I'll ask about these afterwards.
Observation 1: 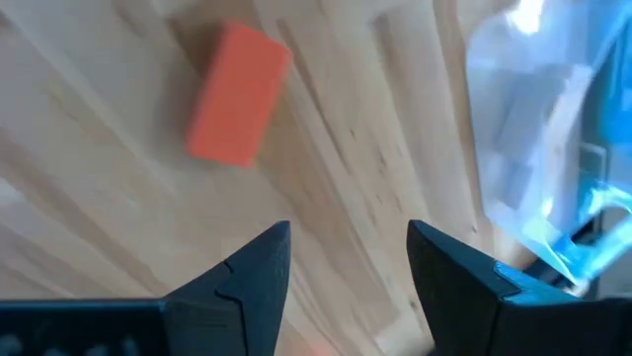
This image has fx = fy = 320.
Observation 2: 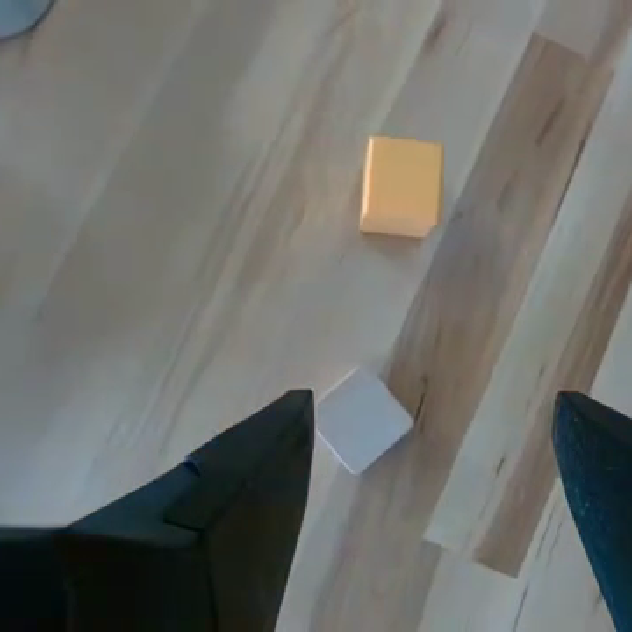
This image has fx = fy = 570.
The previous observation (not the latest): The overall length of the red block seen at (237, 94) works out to 6.1 centimeters.
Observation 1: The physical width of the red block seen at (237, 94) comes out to 3.1 centimeters.
